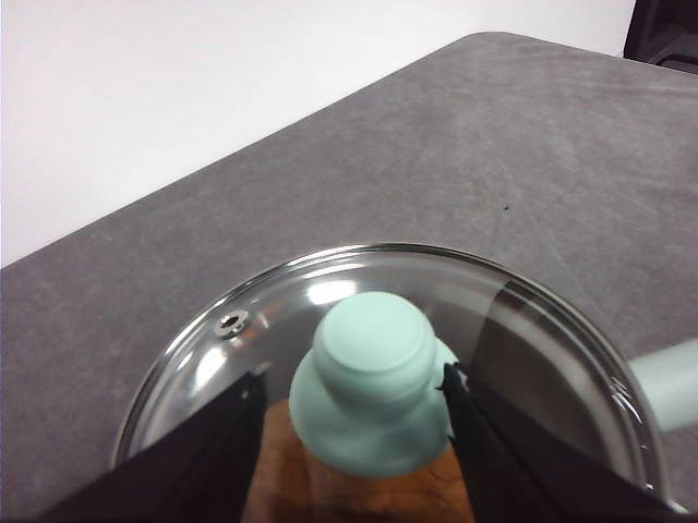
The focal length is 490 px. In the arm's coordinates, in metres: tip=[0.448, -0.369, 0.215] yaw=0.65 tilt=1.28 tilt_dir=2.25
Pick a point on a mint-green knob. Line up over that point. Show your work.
Mint-green knob: pixel (371, 372)
Going straight down, the gripper lands at: (361, 380)
Offset right in the image ≈ 0.003 m
Offset up in the image ≈ -0.004 m
Image right, in the arm's axes = (cos(yaw), sin(yaw)) = (cos(0.65), sin(0.65)) = (0.796, 0.605)
Image up, in the arm's axes = (-sin(yaw), cos(yaw)) = (-0.605, 0.796)
Move = offset right × image right + offset up × image up = 0.003 × (0.796, 0.605) + (-0.004) × (-0.605, 0.796) = (0.005, -0.001) m
Goal = tip + move = (0.448, -0.369) + (0.005, -0.001) = (0.453, -0.370) m
Length of the move = √(0.005² + (-0.001)²) = 0.005 m
Lined up to begin with (within 0.02 m)? 0.005 < 0.02, so yes
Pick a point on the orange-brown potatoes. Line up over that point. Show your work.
Orange-brown potatoes: pixel (278, 459)
Going straight down, the gripper lands at: (361, 380)
Offset right in the image ≈ -0.030 m
Offset up in the image ≈ 0.005 m, after correcting for the viewing angle (in raw pixels, the point is below the landing spot)
Image right, in the arm's axes = (cos(yaw), sin(yaw)) = (cos(0.65), sin(0.65)) = (0.796, 0.605)
Image up, in the arm's axes = (-sin(yaw), cos(yaw)) = (-0.605, 0.796)
Move = offset right × image right + offset up × image up = -0.030 × (0.796, 0.605) + 0.005 × (-0.605, 0.796) = (-0.027, -0.014) m
Goal = tip + move = (0.448, -0.369) + (-0.027, -0.014) = (0.421, -0.383) m
Length of the move = √((-0.027)² + (-0.014)²) = 0.030 m
Lined up to begin with (within 0.02 m)? 0.030 ≥ 0.02, so no
